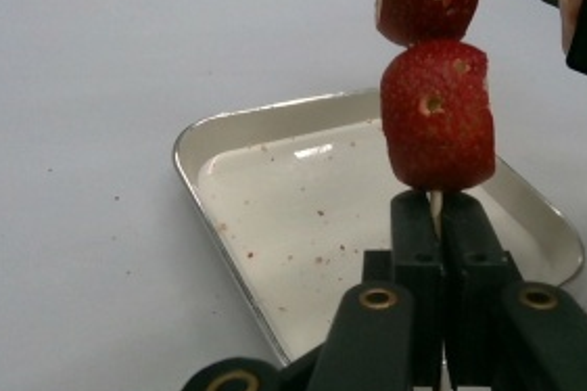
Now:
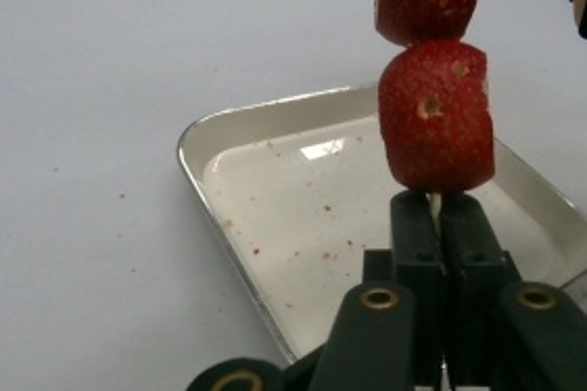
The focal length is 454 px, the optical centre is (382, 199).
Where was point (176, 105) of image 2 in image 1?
[171, 107]
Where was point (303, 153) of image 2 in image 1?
[297, 158]
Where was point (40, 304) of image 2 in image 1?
[35, 305]
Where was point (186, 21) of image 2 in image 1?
[182, 23]
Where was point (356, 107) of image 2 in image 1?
[349, 113]
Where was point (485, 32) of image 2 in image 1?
[477, 40]
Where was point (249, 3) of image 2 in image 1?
[245, 6]
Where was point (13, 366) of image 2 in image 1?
[7, 367]
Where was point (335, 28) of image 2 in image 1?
[329, 33]
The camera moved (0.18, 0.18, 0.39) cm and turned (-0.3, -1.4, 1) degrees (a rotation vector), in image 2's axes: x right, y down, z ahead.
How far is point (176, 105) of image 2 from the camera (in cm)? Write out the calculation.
Same point in image 1: (171, 107)
Lens distortion: small
With the camera's turn undone = (171, 107) rotated by (0.3, 1.4, -1) degrees = (183, 109)
Disparity in x = 183 - 176 = 7 px, too small to triangulate
Depth by eye ≈ 23.8 cm
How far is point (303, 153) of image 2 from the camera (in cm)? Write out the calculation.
Same point in image 1: (297, 158)
Lens distortion: small
With the camera's turn undone = (297, 158) rotated by (0.3, 1.4, -1) degrees = (308, 157)
Disparity in x = 308 - 303 = 5 px, too small to triangulate
Depth by eye ≈ 22.6 cm
